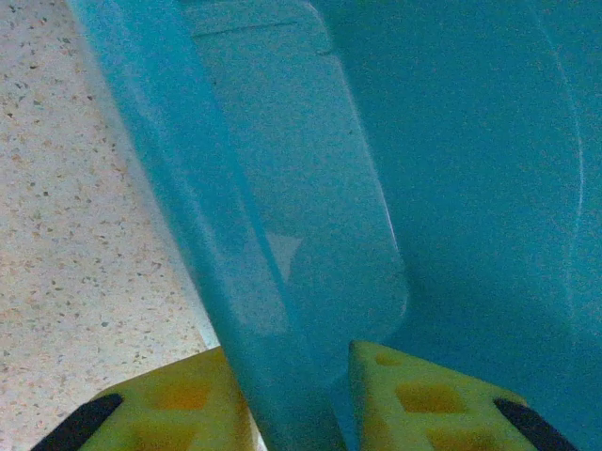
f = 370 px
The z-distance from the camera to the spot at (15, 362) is 189 millimeters.
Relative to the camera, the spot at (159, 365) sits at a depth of 226 millimeters.
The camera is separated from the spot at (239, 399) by 64 millimeters.
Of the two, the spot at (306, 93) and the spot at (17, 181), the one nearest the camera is the spot at (17, 181).
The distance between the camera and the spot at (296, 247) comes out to 253 millimeters.
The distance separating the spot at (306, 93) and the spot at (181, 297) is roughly 157 millimeters.
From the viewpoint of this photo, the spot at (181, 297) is 232 millimeters away.
